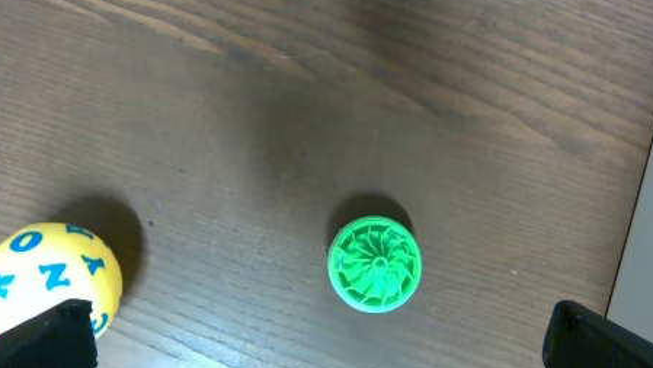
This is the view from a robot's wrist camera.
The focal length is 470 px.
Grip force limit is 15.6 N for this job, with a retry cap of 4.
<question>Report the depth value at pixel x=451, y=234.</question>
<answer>293 millimeters.</answer>
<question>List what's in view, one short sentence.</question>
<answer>A round green piece with curved fins, a yellow ball with blue letters, dark gripper tips at the bottom corners, and a pale flat edge at right.</answer>
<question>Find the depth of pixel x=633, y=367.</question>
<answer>75 millimeters.</answer>
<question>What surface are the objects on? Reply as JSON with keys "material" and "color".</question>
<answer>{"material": "wood or wood-look", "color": "brown"}</answer>
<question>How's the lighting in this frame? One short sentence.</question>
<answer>Lit well enough to see clearly, with dark shadows beside the objects and a bright glare patch near the bottom left.</answer>
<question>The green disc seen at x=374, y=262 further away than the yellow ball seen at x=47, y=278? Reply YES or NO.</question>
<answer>YES.</answer>
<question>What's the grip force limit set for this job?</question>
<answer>15.6 N</answer>
